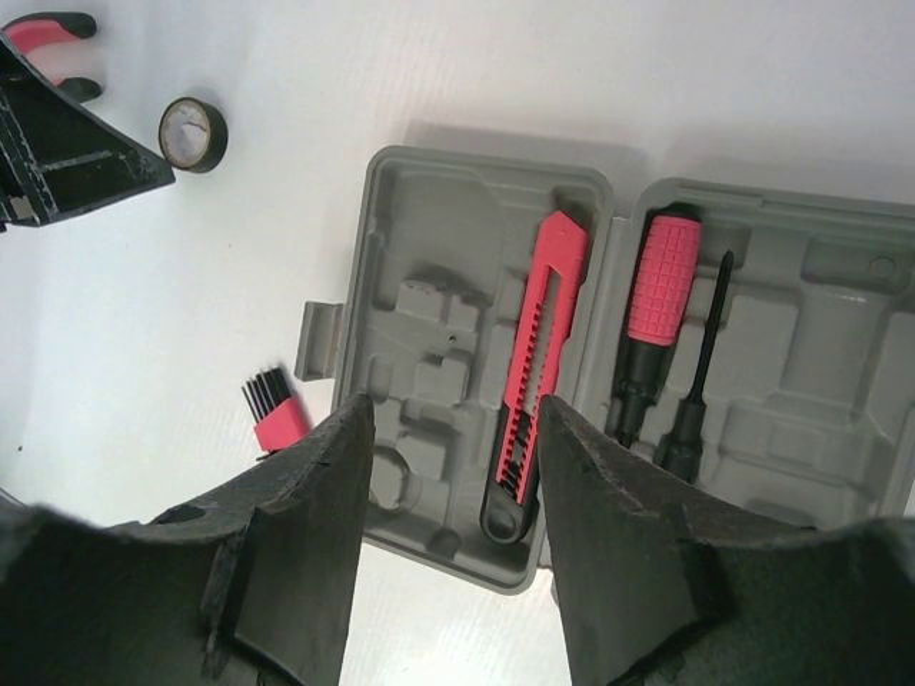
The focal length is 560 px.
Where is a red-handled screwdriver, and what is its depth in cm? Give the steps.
Location: (665, 275)
Opposite edges: (628, 322), (677, 334)
Size in pixels = √((677 - 628)² + (334 - 322)²) = 50 px
Physical size ≈ 2.1 cm
Distance = focal length × physical size / size in pixels = 560 × 2.1 / 50 = 23.5 cm
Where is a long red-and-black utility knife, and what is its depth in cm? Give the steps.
Location: (545, 325)
Opposite edges: (502, 542), (566, 216)
Size in pixels = √((566 - 502)² + (542 - 216)²) = 332 px
Physical size ≈ 15.7 cm
Distance = focal length × physical size / size in pixels = 560 × 15.7 / 332 = 26.5 cm
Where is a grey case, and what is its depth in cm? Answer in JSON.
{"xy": [808, 432], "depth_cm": 23.2}
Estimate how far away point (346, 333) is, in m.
0.287
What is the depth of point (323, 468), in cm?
9.4
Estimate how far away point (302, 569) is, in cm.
7.8
